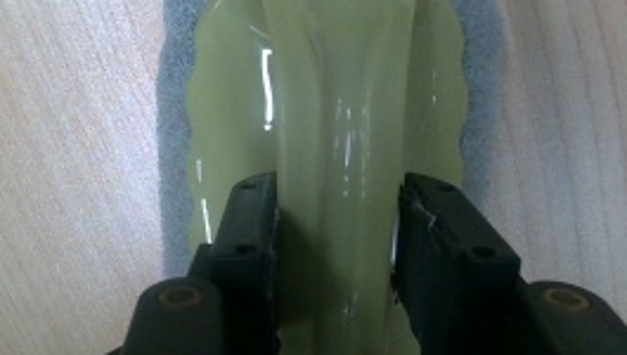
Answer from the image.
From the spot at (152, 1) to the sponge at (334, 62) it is 7.3 cm.
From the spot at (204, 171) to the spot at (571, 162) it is 10.3 cm.
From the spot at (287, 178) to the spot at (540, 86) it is 9.1 cm.
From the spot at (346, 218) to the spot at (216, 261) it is 2.2 cm.
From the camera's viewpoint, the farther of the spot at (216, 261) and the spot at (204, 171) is the spot at (204, 171).
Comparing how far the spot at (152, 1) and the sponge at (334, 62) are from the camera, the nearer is the sponge at (334, 62).
